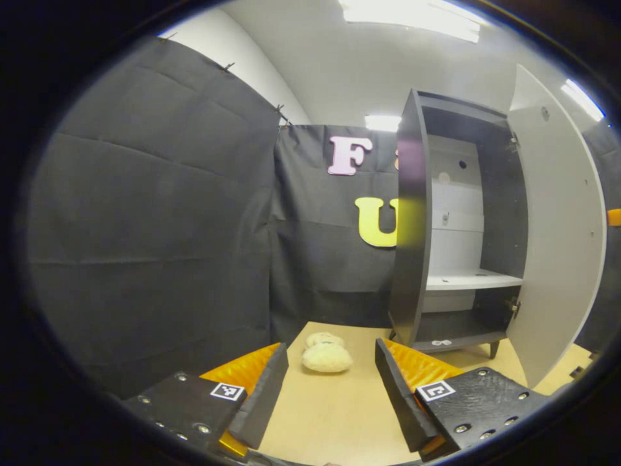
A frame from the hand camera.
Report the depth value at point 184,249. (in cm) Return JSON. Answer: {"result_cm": 83.1}
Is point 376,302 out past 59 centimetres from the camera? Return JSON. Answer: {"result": true}
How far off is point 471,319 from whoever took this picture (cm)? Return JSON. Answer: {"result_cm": 54.1}
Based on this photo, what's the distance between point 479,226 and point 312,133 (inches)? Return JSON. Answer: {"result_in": 49.5}
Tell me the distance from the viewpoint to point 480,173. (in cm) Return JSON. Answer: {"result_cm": 63.4}
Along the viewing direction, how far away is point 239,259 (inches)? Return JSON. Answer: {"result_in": 43.8}
